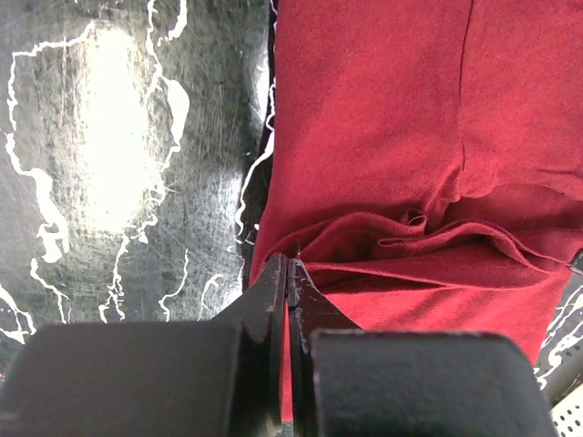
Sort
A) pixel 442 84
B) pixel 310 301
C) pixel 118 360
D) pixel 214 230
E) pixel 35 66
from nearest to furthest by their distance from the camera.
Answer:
pixel 118 360 < pixel 310 301 < pixel 35 66 < pixel 442 84 < pixel 214 230

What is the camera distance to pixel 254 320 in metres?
0.083

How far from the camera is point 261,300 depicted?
0.097 m

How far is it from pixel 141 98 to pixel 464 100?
5.64 inches

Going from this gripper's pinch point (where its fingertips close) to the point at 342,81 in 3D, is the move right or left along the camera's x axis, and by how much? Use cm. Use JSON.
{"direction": "right", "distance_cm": 2.2}

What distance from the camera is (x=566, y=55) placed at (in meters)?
0.163

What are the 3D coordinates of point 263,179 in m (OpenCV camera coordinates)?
(-0.015, -0.021, 0.180)

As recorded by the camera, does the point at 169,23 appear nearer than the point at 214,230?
Yes

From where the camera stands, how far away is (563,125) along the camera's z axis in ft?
0.600

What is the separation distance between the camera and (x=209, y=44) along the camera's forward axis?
0.469 ft

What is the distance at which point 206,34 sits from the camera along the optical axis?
14.1cm

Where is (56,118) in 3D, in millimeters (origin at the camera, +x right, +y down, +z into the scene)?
(-99, -43, 147)

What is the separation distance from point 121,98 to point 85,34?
0.083 feet

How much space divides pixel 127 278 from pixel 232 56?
0.130m

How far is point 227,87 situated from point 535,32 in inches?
5.43

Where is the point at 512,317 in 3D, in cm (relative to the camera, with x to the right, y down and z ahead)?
(14.7, 6.4, 23.6)

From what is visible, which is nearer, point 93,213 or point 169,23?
point 169,23

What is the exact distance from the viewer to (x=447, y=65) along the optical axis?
154mm

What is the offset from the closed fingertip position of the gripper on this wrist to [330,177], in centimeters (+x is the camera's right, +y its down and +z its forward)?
(1.9, -3.9, 1.4)

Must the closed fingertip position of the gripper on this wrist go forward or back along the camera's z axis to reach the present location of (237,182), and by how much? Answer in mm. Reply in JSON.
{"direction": "forward", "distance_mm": 29}

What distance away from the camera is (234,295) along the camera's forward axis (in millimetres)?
218

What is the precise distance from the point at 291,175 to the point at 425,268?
0.084m

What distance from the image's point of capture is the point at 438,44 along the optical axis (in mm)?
149

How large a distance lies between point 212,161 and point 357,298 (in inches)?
3.90

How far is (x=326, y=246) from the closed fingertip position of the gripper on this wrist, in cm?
3.0

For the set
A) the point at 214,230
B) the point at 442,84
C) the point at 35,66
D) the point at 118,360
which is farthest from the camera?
the point at 214,230

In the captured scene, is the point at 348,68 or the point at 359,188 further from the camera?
the point at 359,188
